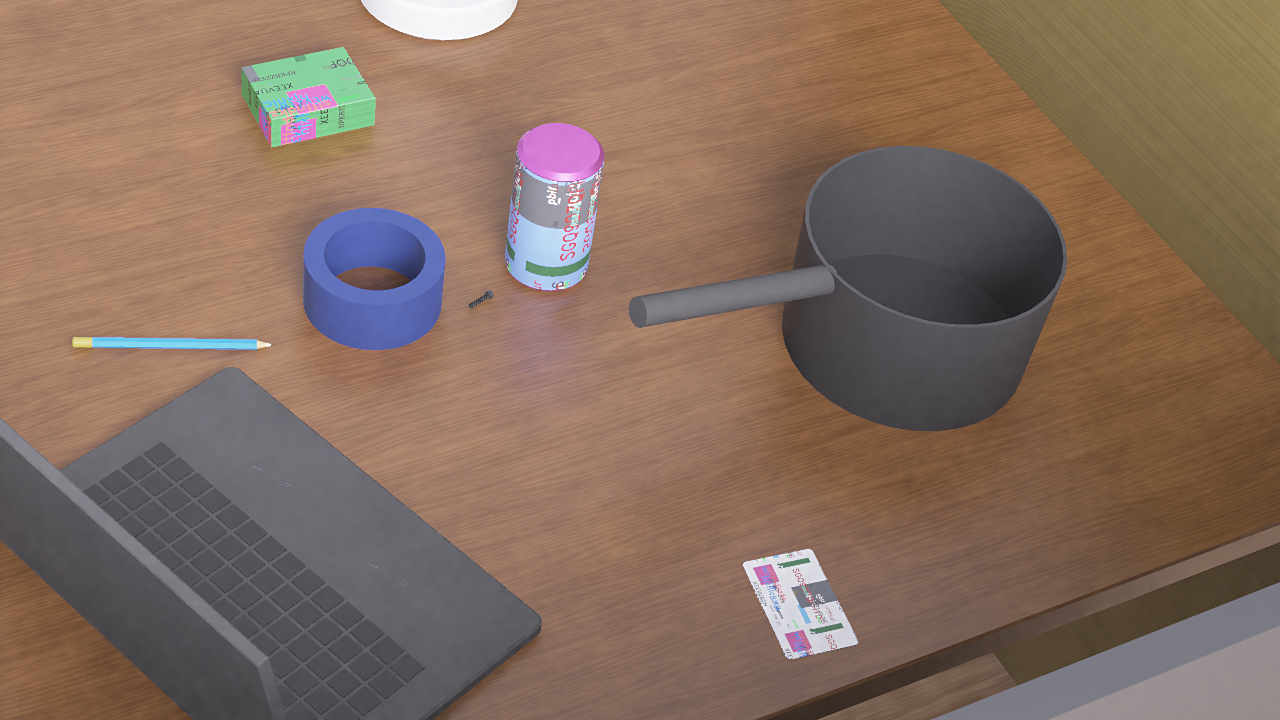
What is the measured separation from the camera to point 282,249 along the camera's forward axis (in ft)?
5.345

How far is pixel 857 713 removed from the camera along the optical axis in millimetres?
2211

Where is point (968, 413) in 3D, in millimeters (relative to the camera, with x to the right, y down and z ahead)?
(248, 40, 1579)

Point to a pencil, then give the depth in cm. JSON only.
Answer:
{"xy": [167, 343], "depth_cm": 153.6}

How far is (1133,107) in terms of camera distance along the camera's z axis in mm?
1843

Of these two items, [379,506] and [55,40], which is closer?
[379,506]

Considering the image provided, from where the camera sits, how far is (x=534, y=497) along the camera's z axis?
4.879 feet

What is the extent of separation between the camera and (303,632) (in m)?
1.366

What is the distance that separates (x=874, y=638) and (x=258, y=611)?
0.418 m

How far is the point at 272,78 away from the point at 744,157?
0.401 m

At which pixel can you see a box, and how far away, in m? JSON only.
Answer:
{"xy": [307, 96], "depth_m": 1.714}

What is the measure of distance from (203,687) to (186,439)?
27.1 centimetres

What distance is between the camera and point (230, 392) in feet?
4.932

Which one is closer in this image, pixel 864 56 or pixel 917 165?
pixel 917 165

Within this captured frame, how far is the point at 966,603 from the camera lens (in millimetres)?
1470

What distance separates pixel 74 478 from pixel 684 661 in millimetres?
435

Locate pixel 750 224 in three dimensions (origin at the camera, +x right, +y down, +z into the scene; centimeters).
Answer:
(9.1, -11.2, 172.0)

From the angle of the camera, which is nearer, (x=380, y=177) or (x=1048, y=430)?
(x=1048, y=430)

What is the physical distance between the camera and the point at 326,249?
157.6 centimetres
